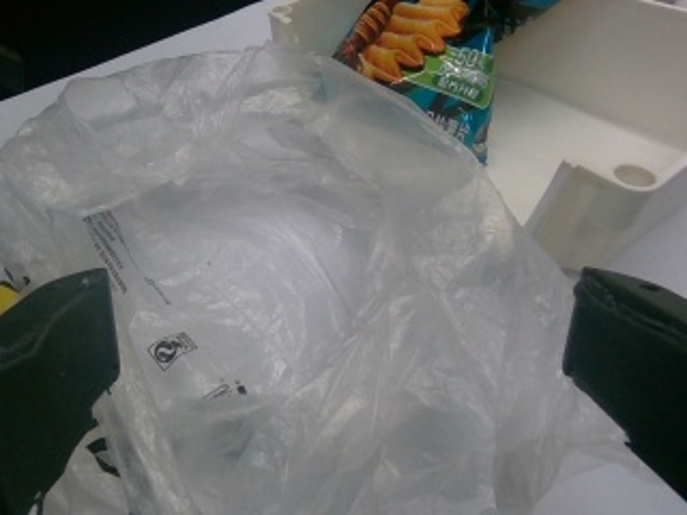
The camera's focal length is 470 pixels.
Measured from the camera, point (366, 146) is 10.6 in away.
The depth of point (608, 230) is 9.1 in.
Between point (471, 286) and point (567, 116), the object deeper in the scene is point (567, 116).
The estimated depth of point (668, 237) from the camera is 11.6 in.
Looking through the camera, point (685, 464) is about 2.8 in away.
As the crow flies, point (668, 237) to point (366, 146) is 7.5 in.
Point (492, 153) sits 14.1 in from the camera.
